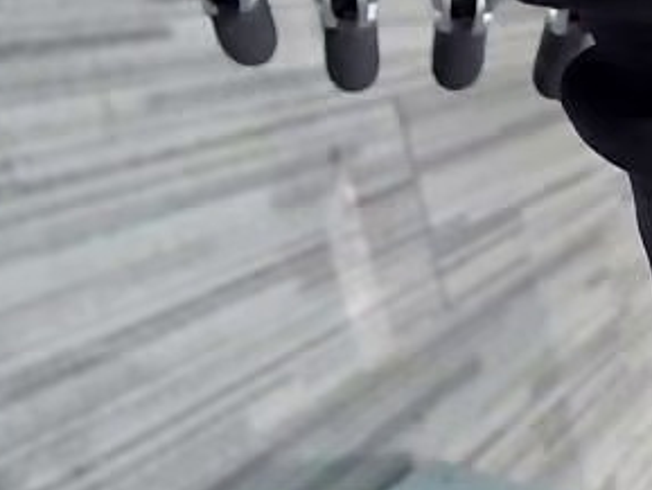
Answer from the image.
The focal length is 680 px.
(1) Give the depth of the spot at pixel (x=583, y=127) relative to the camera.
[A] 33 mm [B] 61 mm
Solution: B
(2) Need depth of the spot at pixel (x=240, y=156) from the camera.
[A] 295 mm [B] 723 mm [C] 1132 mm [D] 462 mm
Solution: B
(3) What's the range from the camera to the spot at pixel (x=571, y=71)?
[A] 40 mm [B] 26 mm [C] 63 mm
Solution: C
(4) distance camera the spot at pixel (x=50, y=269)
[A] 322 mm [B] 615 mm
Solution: B
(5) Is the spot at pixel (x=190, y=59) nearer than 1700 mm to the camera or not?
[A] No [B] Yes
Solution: B
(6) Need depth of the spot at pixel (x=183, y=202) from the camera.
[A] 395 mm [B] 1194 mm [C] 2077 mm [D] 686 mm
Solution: D
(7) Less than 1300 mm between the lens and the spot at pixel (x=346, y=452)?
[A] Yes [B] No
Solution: A
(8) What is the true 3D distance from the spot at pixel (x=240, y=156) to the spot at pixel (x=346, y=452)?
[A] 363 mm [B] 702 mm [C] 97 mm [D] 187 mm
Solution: A
